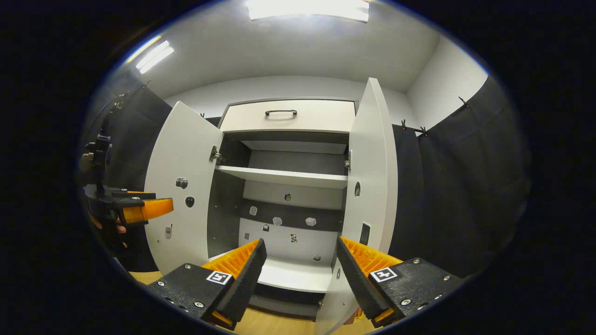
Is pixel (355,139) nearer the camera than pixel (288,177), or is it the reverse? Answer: pixel (355,139)
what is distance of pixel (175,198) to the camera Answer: 26.2 cm
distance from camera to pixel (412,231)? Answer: 53.4 cm
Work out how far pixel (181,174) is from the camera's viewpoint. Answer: 28.0 cm
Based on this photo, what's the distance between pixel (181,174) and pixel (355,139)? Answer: 41.1 cm
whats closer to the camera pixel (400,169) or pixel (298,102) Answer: pixel (298,102)
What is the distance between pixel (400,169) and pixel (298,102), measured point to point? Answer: 60.8 cm
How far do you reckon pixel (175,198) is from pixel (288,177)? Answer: 30.0 cm
